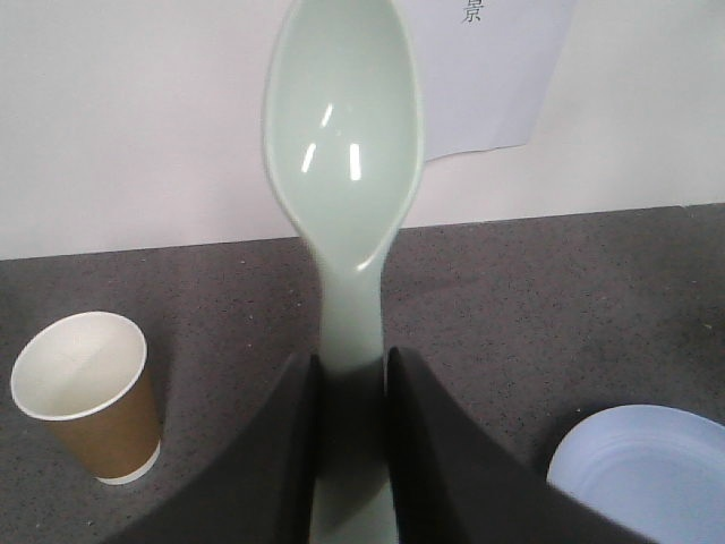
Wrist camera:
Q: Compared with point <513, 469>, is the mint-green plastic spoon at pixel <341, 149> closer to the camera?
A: No
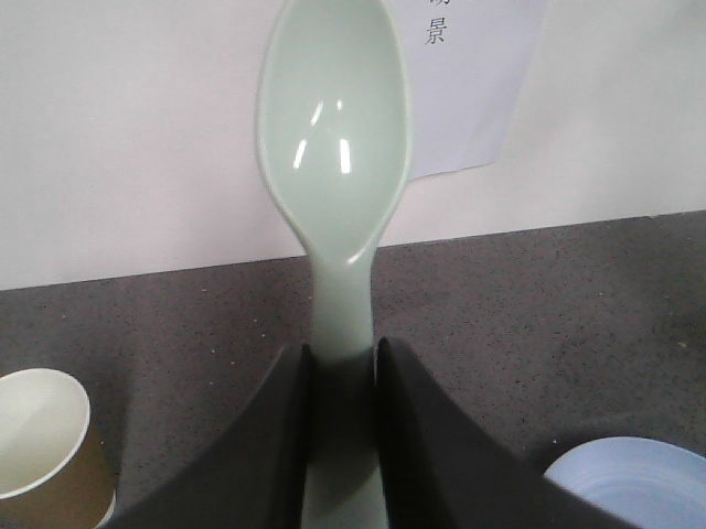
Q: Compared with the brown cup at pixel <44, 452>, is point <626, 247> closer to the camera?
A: No
